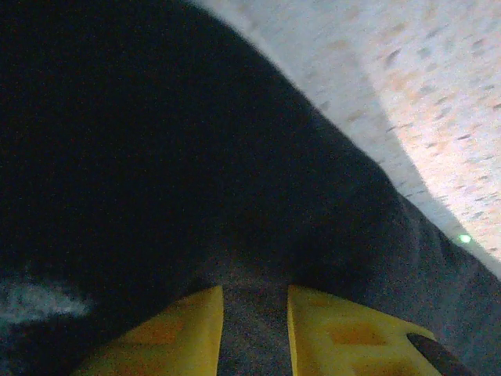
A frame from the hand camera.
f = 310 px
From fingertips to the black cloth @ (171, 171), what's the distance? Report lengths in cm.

Approximately 4.8 cm

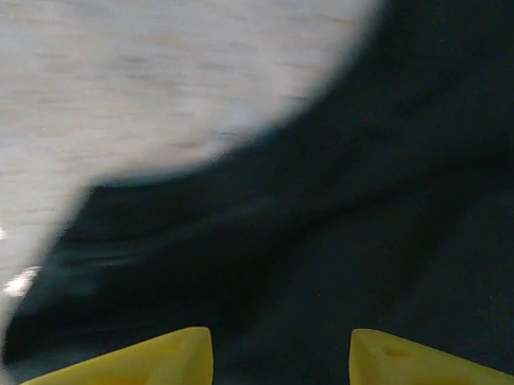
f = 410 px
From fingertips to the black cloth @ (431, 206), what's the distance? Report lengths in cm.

Approximately 14.1 cm

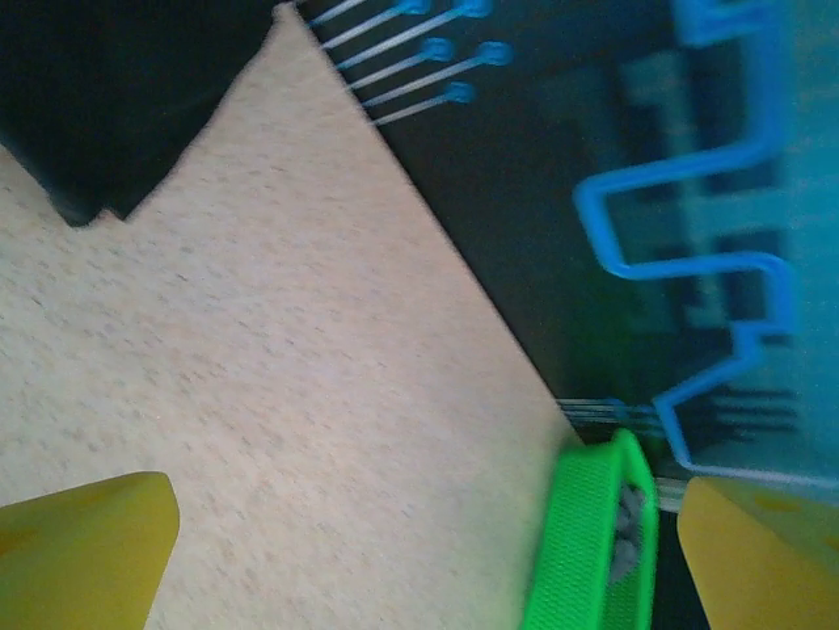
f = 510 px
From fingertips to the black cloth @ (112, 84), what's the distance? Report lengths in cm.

Approximately 24.1 cm

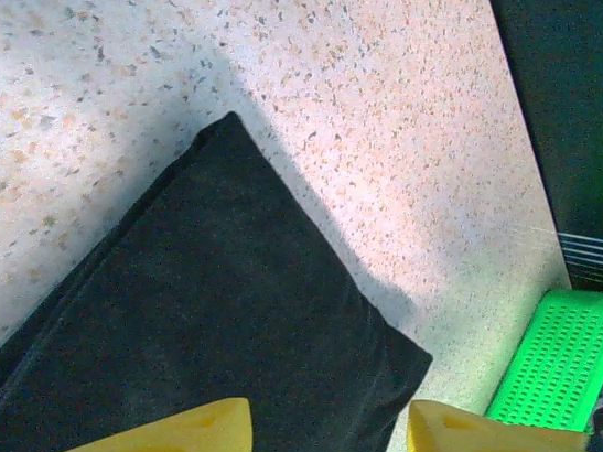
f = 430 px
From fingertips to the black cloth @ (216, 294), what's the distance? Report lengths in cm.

Approximately 11.7 cm

